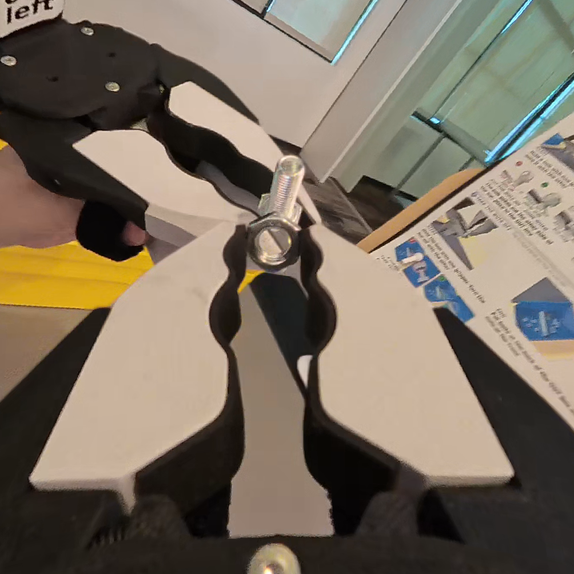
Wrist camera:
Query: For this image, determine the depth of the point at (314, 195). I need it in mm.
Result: 3390mm.
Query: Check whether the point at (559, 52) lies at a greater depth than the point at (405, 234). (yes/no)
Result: Yes.
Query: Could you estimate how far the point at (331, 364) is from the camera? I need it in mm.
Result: 84mm.
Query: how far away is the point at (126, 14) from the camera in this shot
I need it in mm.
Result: 2517mm.
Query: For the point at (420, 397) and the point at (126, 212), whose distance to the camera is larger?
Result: The point at (126, 212).
